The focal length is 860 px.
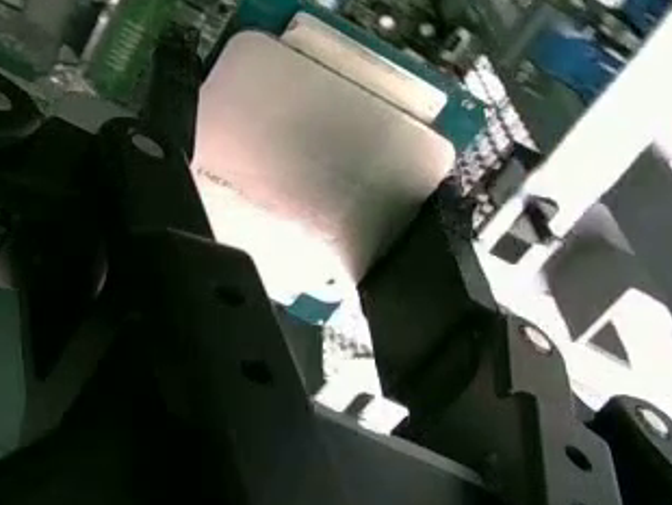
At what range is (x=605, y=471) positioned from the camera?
9.8cm

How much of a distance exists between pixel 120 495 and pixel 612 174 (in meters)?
0.164

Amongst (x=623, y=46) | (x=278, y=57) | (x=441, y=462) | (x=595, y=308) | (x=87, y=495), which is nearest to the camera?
(x=87, y=495)

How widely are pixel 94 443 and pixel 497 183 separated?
6.60 inches

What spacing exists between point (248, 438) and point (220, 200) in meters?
0.077

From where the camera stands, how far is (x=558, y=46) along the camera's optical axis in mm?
226

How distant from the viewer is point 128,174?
9.9cm

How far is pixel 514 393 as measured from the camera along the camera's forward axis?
10.6 cm

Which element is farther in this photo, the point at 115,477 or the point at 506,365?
the point at 506,365

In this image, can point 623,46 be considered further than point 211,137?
Yes

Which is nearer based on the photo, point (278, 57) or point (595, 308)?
point (278, 57)

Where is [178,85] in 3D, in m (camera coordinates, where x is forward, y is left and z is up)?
(0.130, 0.024, 0.026)

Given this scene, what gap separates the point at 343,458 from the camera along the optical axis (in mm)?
85

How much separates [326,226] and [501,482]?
2.51 inches

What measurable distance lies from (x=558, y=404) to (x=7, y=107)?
76mm

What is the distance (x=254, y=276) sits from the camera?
91 mm

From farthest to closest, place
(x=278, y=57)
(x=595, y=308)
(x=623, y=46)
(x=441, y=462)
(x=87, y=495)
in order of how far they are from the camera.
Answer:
(x=595, y=308), (x=623, y=46), (x=278, y=57), (x=441, y=462), (x=87, y=495)

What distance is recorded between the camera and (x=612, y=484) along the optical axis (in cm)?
9.6

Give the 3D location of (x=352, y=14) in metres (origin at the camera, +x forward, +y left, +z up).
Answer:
(0.335, -0.006, 0.093)

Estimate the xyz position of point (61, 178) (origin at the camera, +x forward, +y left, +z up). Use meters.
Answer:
(0.102, 0.034, 0.009)

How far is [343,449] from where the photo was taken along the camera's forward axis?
0.085m

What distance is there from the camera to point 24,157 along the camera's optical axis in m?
0.101

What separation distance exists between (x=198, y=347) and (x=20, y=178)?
0.038 m
